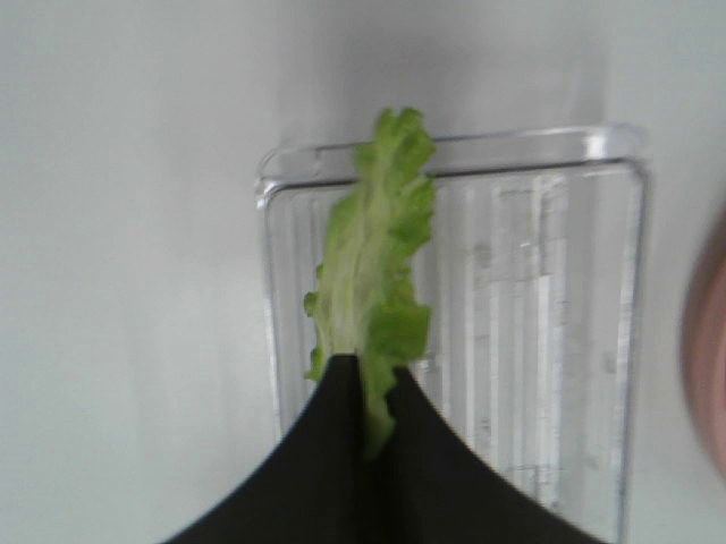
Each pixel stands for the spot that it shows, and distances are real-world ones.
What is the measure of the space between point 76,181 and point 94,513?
14.6 centimetres

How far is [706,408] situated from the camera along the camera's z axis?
251 mm

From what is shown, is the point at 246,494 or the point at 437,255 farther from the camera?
the point at 437,255

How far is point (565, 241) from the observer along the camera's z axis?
24.8 centimetres

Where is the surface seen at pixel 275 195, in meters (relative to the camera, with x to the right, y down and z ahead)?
(-0.036, -0.022, 0.234)

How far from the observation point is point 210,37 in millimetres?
220

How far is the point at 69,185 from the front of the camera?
0.225 meters

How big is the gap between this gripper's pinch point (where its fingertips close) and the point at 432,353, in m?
0.137

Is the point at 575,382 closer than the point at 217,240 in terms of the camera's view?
No

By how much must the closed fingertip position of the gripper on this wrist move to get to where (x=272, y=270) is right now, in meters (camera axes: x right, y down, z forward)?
(-0.038, -0.022, 0.119)

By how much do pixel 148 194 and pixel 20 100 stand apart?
0.058 meters

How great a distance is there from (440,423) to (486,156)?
0.555 feet

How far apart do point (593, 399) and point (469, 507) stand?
226mm

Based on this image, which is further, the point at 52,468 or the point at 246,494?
the point at 52,468

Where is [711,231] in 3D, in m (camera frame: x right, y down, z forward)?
(0.158, -0.007, 0.255)

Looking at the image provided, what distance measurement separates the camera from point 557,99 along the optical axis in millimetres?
237

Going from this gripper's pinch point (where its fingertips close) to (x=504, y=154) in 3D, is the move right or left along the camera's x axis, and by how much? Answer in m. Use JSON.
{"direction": "right", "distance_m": 0.061}

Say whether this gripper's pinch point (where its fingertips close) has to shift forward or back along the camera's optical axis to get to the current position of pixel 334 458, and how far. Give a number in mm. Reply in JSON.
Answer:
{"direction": "back", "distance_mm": 42}

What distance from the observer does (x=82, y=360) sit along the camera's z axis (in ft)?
0.781

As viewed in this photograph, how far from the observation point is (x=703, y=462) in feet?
0.909

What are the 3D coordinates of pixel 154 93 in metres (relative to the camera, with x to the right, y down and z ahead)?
(-0.081, -0.060, 0.222)

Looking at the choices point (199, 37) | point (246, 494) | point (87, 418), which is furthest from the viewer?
point (87, 418)

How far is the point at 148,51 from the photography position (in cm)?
21.9

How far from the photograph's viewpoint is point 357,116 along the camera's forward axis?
0.231 meters

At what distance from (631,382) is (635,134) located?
0.378 feet

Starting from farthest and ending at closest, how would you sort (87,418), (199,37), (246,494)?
1. (87,418)
2. (199,37)
3. (246,494)
